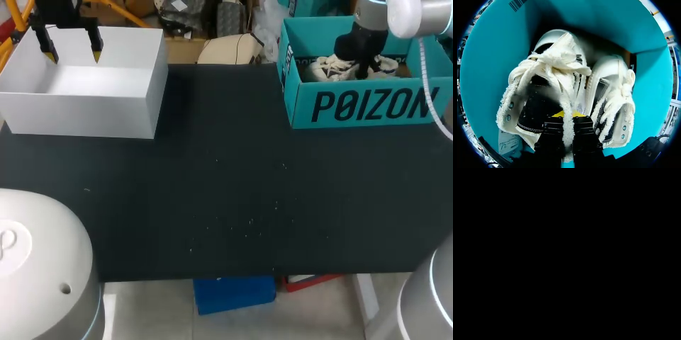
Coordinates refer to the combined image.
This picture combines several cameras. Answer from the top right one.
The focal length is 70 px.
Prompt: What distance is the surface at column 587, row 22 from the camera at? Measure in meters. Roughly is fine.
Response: approx. 0.11 m

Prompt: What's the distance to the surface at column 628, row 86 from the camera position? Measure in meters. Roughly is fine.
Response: approx. 0.09 m

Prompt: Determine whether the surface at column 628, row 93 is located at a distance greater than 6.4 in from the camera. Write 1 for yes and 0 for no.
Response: 0

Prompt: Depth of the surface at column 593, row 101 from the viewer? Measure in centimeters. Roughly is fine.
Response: approx. 12 cm

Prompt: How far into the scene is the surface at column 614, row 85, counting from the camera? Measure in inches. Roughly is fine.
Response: approx. 4 in

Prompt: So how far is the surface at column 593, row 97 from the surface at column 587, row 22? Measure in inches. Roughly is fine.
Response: approx. 6 in

